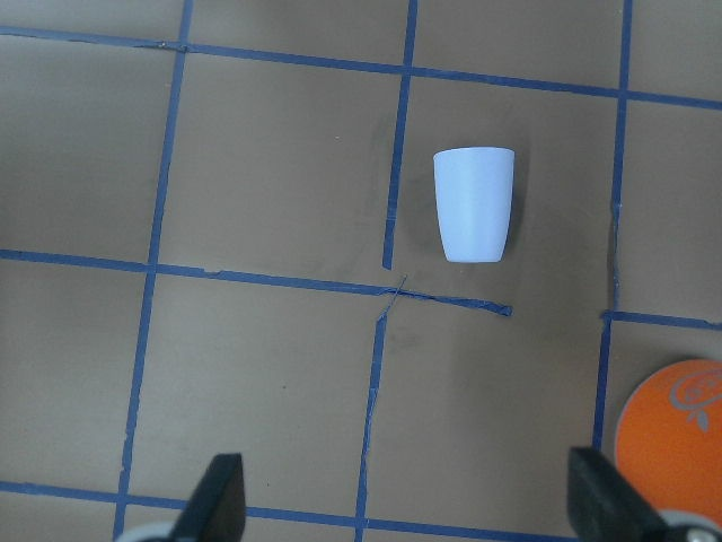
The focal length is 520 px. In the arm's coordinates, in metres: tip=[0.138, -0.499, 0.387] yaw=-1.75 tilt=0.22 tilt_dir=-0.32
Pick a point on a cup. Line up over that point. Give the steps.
Cup: pixel (472, 175)
Where the gripper would land: (368, 371)
Gap right in the picture: about 0.099 m
Gap up in the picture: about 0.183 m
Picture right, in the arm's axes = (cos(yaw), sin(yaw)) = (cos(-1.75), sin(-1.75)) = (-0.178, -0.984)
Picture up, in the arm's axes = (-sin(yaw), cos(yaw)) = (0.984, -0.178)
Move = gap right * picture right + gap up * picture up = 0.099 * (-0.178, -0.984) + 0.183 * (0.984, -0.178) = (0.162, -0.130) m
Goal = tip + move = (0.138, -0.499) + (0.162, -0.130) = (0.300, -0.629) m
Length of the move = sqrt(0.162^2 + (-0.130)^2) = 0.208 m
Lined up to begin with (within 0.02 m)? 0.208 >= 0.02, so no
